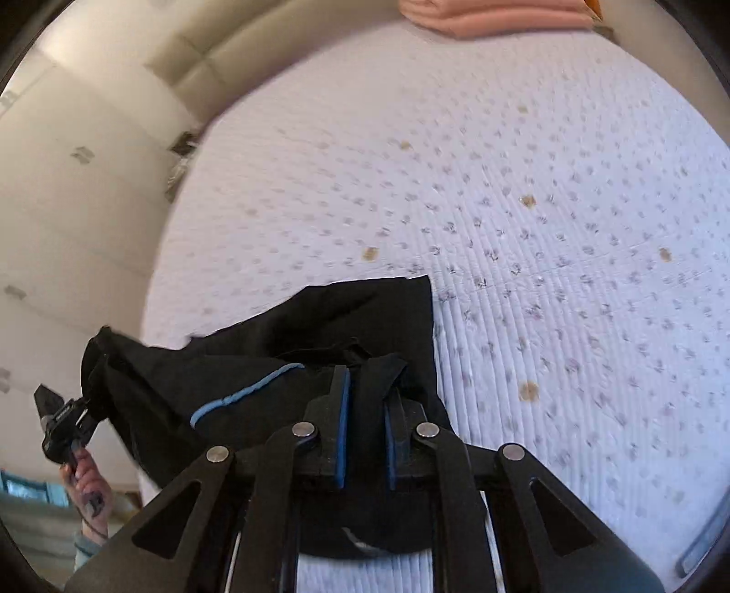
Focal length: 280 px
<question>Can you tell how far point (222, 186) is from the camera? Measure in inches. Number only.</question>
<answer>25.4</answer>
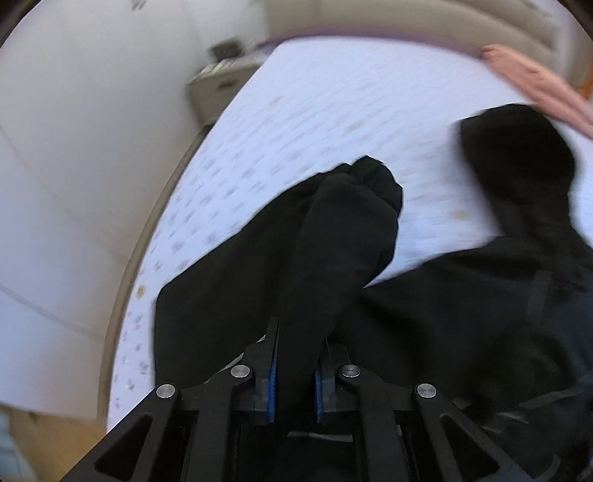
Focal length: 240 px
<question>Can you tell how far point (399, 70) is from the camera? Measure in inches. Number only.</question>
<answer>22.3</answer>
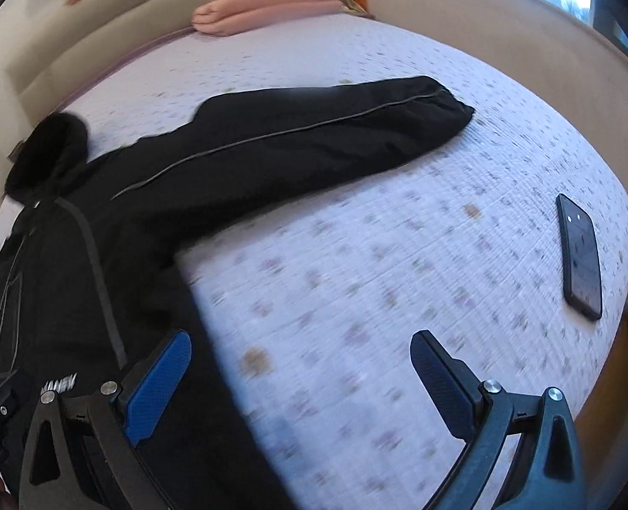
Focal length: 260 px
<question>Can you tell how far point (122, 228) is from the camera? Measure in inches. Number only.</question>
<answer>7.5</answer>
